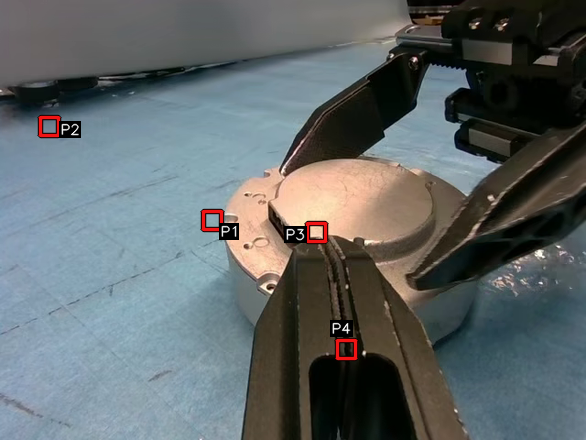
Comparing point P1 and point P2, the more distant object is point P2.
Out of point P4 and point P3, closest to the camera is point P4.
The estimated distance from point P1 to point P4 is 15.4 cm.
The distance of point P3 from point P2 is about 39.6 cm.
